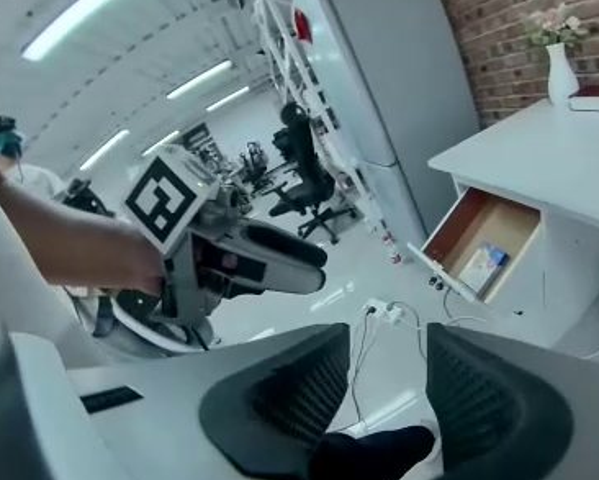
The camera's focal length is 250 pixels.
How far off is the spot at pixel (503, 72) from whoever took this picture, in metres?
The depth is 0.703 metres.

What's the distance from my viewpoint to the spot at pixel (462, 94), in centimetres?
It's 91.2 centimetres away.

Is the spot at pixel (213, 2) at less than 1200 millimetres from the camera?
No.

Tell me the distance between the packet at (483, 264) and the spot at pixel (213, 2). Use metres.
Around 4.367 metres.

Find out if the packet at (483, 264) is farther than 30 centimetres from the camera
Yes.

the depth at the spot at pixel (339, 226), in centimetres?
The camera is 264.7 centimetres from the spot at pixel (339, 226).

